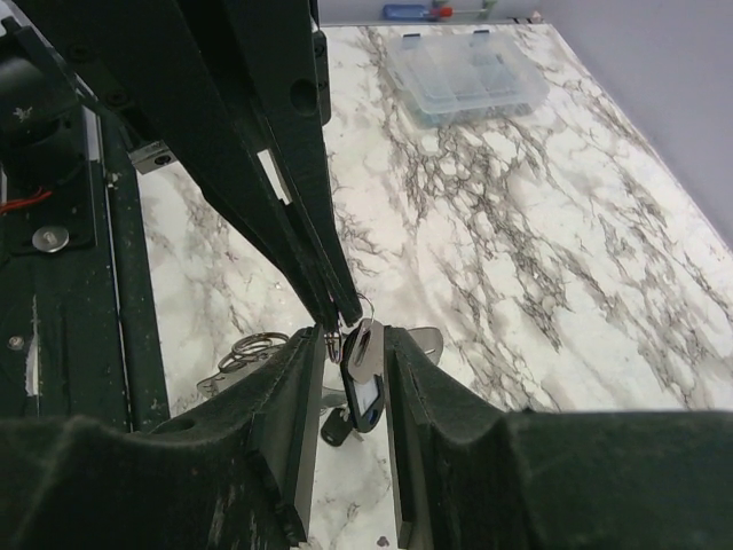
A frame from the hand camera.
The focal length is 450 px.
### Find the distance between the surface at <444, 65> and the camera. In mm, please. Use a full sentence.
Measured from the camera, the surface at <444, 65> is 610mm away.

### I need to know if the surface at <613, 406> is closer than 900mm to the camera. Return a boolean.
true

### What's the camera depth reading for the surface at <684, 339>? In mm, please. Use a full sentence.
The distance from the camera to the surface at <684, 339> is 508mm.

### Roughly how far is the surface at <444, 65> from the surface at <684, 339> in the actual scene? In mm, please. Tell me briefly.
Straight-line distance, the surface at <444, 65> to the surface at <684, 339>: 455mm.

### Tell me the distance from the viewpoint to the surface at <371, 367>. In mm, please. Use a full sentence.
Along the camera's viewing axis, the surface at <371, 367> is 181mm out.

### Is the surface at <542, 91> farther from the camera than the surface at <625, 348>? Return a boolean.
true

